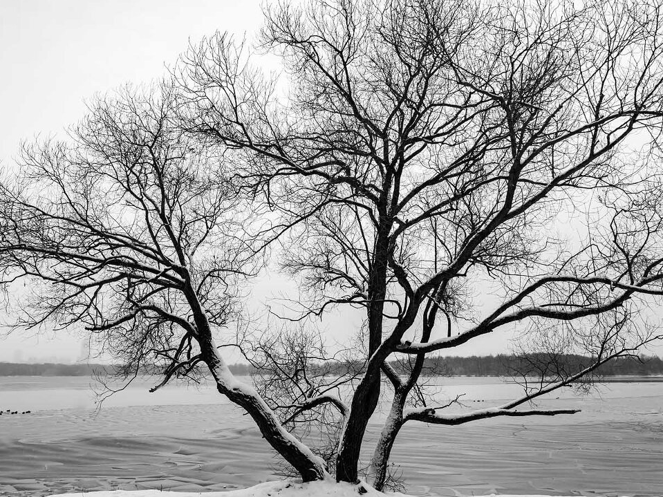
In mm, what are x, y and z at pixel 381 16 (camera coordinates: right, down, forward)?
(885, -4089, 9601)

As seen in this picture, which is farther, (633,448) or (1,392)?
(1,392)

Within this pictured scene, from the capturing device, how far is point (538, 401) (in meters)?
52.6

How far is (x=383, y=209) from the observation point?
34.3 feet

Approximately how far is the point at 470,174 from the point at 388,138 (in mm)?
1667

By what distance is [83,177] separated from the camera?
11.0 m

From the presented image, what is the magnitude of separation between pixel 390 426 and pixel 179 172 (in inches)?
266

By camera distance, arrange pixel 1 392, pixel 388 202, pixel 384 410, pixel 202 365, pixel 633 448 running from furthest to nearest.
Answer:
pixel 1 392 → pixel 384 410 → pixel 633 448 → pixel 202 365 → pixel 388 202

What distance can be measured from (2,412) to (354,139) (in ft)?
139

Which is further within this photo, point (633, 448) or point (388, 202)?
point (633, 448)

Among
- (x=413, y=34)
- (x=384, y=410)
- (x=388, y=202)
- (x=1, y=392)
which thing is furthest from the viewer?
(x=1, y=392)

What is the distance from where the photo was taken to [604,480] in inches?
757

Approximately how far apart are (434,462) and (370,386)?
1341 cm

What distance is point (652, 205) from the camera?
9.29 meters

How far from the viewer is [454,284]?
41.1 ft

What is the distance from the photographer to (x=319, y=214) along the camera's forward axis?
11.6m

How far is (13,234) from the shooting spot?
31.8ft

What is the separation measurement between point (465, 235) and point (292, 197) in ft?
11.8

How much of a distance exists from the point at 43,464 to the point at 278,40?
63.6 ft

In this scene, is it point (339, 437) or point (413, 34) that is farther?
point (339, 437)

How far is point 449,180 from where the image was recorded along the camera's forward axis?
402 inches

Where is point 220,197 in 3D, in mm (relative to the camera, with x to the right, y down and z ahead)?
(-2233, -1033, 10971)

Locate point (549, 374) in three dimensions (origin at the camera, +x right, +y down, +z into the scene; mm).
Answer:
(3979, 2304, 10152)
